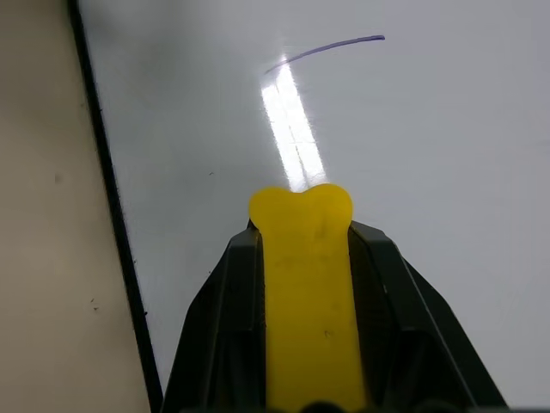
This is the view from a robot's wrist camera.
Q1. Do you think point (430, 208) or point (454, 342) is closer to the camera?
A1. Point (454, 342).

Q2. Is point (183, 200) farther from the camera than point (226, 275)?
A2. Yep.

Q3. Which one's nearer, point (383, 397) or point (248, 61)?
A3. Point (383, 397).

